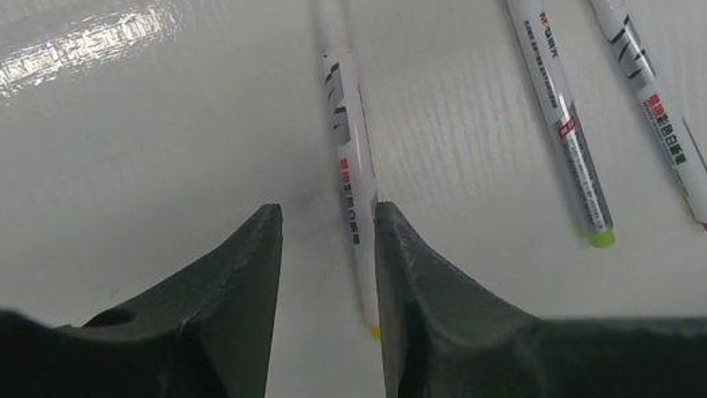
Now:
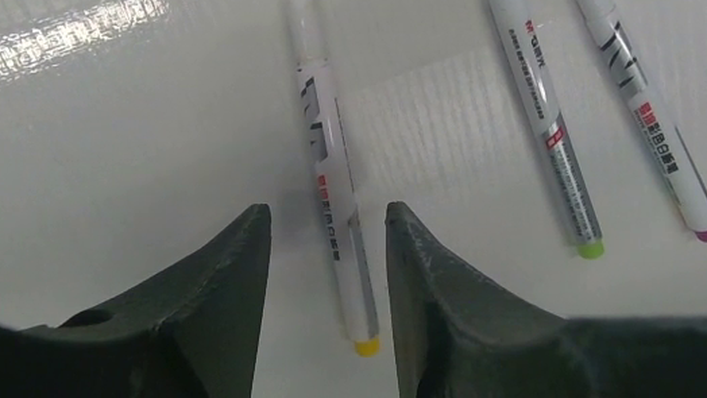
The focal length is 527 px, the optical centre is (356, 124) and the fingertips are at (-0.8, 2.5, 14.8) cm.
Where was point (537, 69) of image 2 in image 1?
[551, 59]
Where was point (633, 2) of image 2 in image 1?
out of view
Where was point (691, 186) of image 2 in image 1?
[699, 178]
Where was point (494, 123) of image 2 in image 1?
[508, 113]
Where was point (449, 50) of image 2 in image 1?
[467, 42]
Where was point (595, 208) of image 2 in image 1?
[606, 197]
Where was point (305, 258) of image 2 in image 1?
[325, 242]
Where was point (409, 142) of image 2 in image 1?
[427, 130]
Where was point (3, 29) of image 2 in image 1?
[45, 12]
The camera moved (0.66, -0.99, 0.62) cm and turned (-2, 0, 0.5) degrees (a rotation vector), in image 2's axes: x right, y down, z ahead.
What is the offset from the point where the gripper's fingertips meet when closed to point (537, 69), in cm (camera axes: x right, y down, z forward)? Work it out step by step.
In image 1: (551, 59)
Lens distortion: small
With the camera's turn undone = (551, 59) rotated by (2, 0, -0.5) degrees = (551, 39)
Parallax in y = 39 - 69 = -30 px
Pixels from centre = 39 - 124 = -85 px
Depth = (focal length * move down - pixels from centre * move ahead) / parallax = (527 * (-0.99) - (-85) * 0.62) / (-30) = (-521.73 - (-52.7)) / (-30) = -469.03 / (-30) = 15.6 cm
Right of the camera = (x - centre x) * depth / focal length = (537 - 356) * 15.6 / 527 = 5.4 cm
Down from the camera = (y - centre y) * depth / focal length = (69 - 124) * 15.6 / 527 = -1.6 cm
Offset = (right, down, depth) - fingertips = (5.4, -1.6, 15.6) - (-0.8, 2.5, 14.8) = (6.2, -4.1, 0.8) cm
Is that point where the fingertips would close? no
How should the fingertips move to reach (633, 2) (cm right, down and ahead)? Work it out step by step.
In image 1: out of view, so can't triangulate
Depth by eye ≈ 16.5 cm
Right of the camera ≈ 8.8 cm
Down from the camera ≈ -3.9 cm
Offset = (right, down, depth) - fingertips = (8.8, -3.9, 16.5) - (-0.8, 2.5, 14.8) = (9.6, -6.4, 1.7) cm
Is that point where the fingertips would close? no
